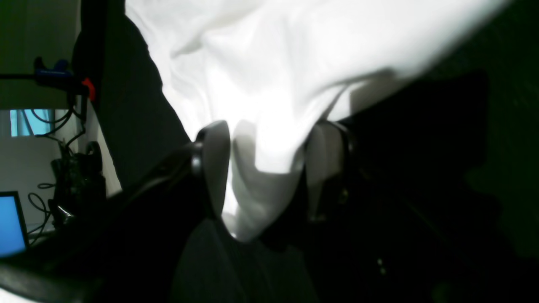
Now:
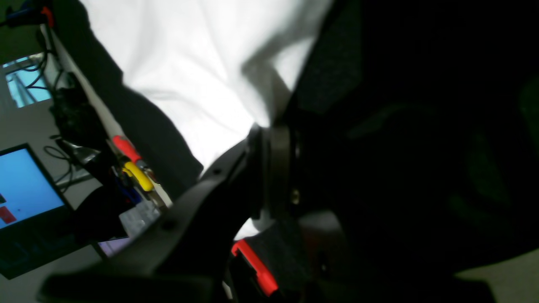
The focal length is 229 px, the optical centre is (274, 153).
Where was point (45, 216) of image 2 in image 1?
out of view
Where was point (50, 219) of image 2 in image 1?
out of view
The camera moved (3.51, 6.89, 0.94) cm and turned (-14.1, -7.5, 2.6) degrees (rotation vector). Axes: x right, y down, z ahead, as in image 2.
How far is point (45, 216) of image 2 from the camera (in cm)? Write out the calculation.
Match in image 1: out of view, so can't triangulate
Estimated depth ≈ 83.4 cm
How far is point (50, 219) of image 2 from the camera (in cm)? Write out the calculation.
Match in image 1: out of view, so can't triangulate
Estimated depth ≈ 85.8 cm
